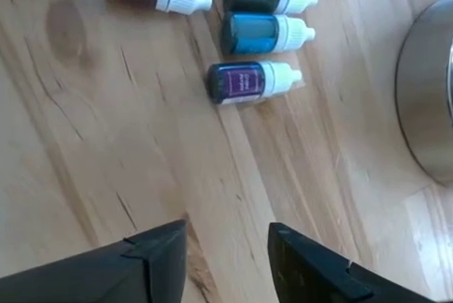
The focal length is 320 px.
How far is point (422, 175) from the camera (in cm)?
21.0
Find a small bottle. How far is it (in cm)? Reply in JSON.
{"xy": [240, 80], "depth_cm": 15.0}
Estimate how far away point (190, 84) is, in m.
0.161
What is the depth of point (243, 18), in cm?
14.9
